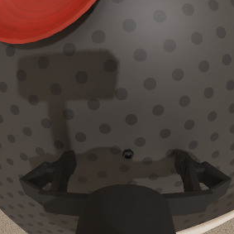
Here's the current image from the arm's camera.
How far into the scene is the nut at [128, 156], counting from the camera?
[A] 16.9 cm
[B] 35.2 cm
[A]
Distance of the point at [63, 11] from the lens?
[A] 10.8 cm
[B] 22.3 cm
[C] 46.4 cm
[A]
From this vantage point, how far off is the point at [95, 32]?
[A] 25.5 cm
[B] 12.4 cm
[B]
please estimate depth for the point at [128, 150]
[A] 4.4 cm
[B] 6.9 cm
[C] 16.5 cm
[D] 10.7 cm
[C]
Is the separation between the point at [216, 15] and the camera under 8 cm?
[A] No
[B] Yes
[A]
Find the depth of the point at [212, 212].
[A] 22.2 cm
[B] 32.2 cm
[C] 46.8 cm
[A]
